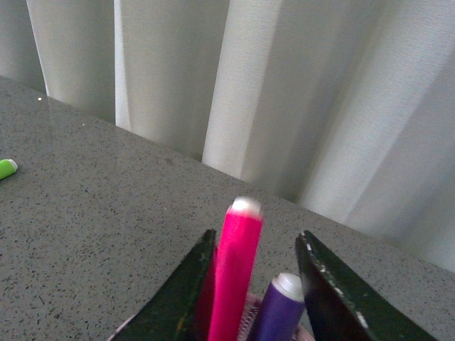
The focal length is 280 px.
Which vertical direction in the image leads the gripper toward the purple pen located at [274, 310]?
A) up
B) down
B
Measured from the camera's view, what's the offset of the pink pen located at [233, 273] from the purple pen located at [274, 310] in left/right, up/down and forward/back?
14 millimeters left, 10 millimeters up, 6 millimeters forward
